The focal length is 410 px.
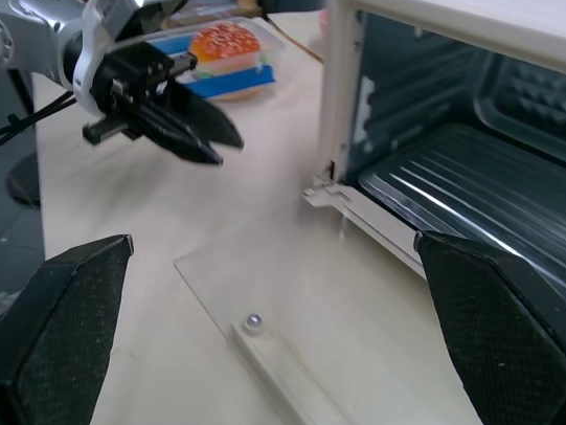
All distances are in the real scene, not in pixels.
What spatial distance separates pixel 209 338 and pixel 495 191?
0.816 ft

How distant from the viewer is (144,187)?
389mm

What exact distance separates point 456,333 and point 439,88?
327 mm

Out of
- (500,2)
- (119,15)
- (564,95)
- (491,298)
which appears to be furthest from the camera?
(564,95)

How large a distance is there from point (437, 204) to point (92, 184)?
1.029 feet

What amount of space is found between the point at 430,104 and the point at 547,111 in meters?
0.099

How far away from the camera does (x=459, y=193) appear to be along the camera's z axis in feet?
1.096

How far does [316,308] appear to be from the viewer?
287 mm

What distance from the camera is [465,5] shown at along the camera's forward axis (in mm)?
200

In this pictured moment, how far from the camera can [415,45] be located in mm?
312

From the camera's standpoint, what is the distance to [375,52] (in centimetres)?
28.7

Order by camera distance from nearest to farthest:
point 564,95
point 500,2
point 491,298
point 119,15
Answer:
1. point 491,298
2. point 500,2
3. point 119,15
4. point 564,95

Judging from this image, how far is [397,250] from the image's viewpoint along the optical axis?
297 millimetres

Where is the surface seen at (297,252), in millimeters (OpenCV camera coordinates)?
(11, 32, 326)

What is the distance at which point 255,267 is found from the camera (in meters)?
0.316

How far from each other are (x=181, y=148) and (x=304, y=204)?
0.425ft

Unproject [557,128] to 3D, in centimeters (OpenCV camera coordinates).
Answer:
(23.6, -7.3, 36.6)

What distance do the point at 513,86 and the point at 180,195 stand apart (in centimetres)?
31.6

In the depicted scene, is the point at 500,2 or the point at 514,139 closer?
the point at 500,2

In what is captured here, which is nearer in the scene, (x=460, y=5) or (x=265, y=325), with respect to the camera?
(x=460, y=5)

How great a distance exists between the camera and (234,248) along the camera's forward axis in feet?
1.082

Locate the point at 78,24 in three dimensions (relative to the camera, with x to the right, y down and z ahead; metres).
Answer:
(-0.151, -0.139, 0.293)
